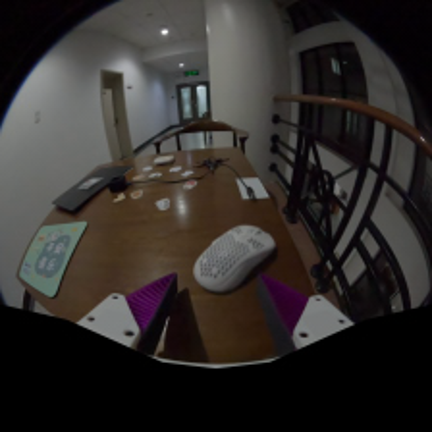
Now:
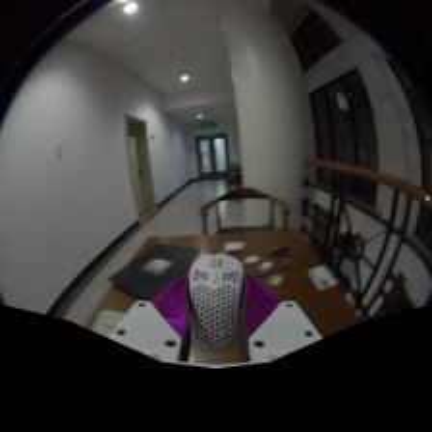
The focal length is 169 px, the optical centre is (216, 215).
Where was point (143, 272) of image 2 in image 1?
[78, 190]
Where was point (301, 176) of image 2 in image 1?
[271, 112]
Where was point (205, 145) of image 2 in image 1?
[186, 92]
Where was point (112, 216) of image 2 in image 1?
[86, 165]
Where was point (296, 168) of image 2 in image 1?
[264, 104]
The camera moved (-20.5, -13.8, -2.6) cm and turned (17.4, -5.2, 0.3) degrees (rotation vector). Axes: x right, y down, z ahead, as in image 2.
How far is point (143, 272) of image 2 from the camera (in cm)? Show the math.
Same point in image 1: (78, 190)
Lens distortion: too large to triangulate
Depth ≈ 51.3 cm
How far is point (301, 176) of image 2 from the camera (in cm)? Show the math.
Same point in image 1: (271, 112)
Lens distortion: too large to triangulate
Depth ≈ 141.9 cm
